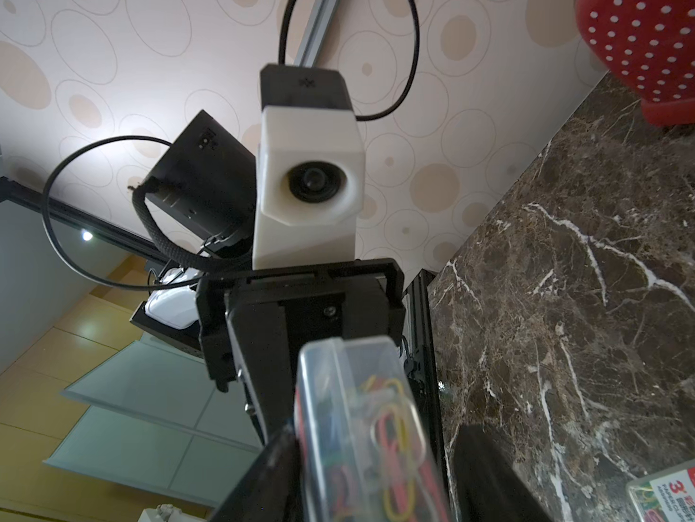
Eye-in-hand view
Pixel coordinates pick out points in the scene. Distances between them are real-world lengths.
Now find how far the spot at (524, 50) is from the spot at (311, 470). Roughly is fine.
About 0.64 meters.
Now find how far the spot at (373, 521) is from the spot at (347, 30). Roughly is fine.
About 0.61 meters.
Now find how far the spot at (589, 38) is from the spot at (528, 213). Roughly is fine.
About 0.25 meters.
How far away from the viewer does the spot at (524, 50) sit? Roughly is fine.
About 0.50 meters.
Give me the range from the camera to the spot at (373, 521). Roughly is fine.
About 0.06 meters.
Estimate how far from the lens the spot at (311, 470) is. Roughly is fine.
About 0.07 meters.
